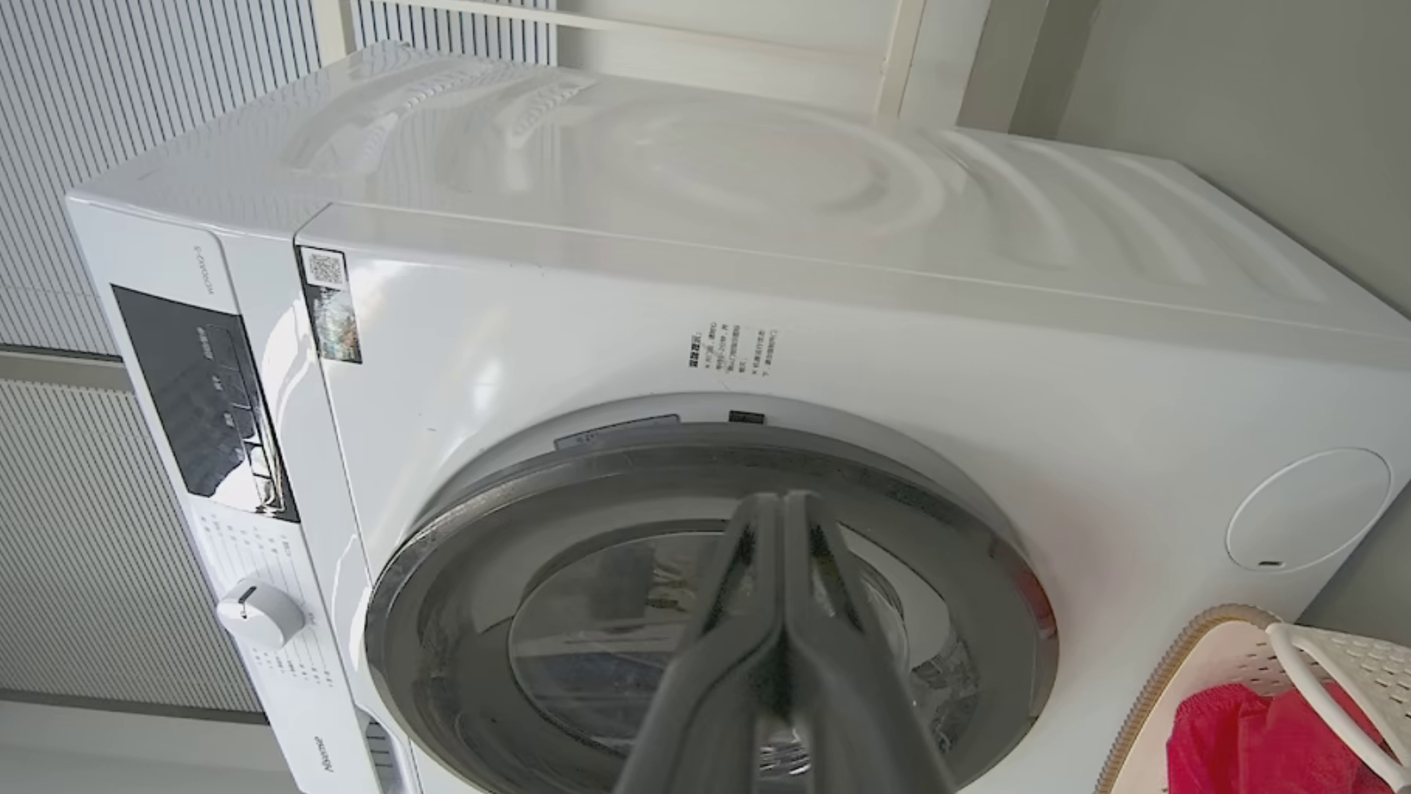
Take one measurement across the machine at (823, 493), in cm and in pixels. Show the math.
Physical size: about 80.4 cm
Edge pixels: (138, 397), (1341, 566)
Apparent size = sqrt((1341 - 138)^2 + (566 - 397)^2) = 1215 px
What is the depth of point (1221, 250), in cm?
55.5
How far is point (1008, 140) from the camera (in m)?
0.76
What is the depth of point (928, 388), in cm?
44.6
